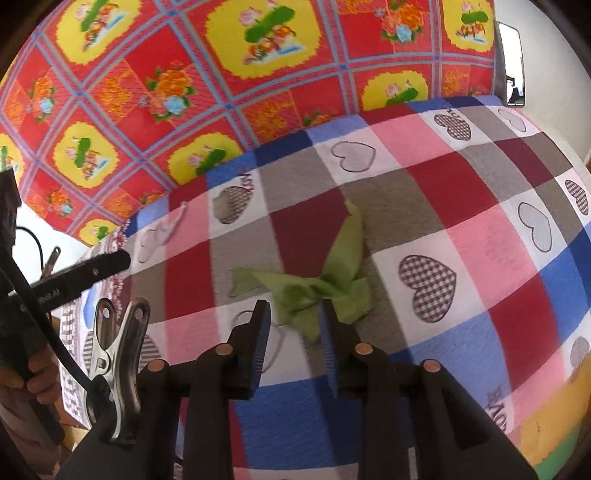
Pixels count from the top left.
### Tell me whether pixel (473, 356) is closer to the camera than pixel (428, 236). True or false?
True.

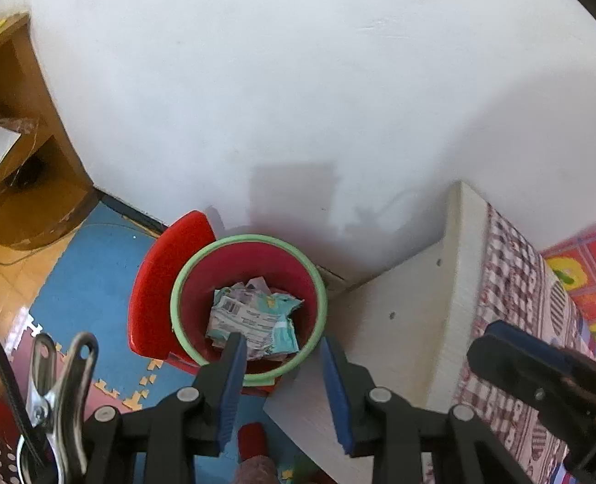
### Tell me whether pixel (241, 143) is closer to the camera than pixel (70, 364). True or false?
False.

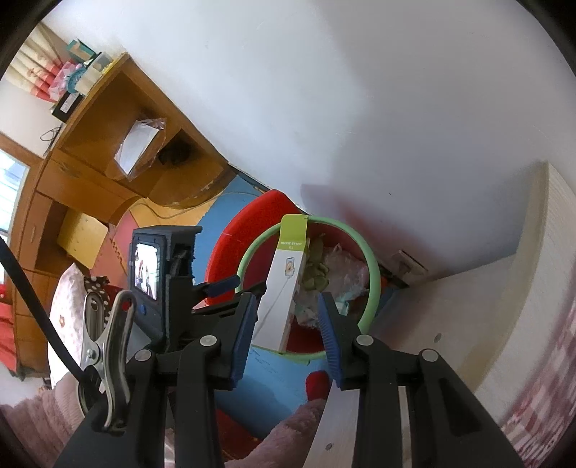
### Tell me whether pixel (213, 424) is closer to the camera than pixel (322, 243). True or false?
True.

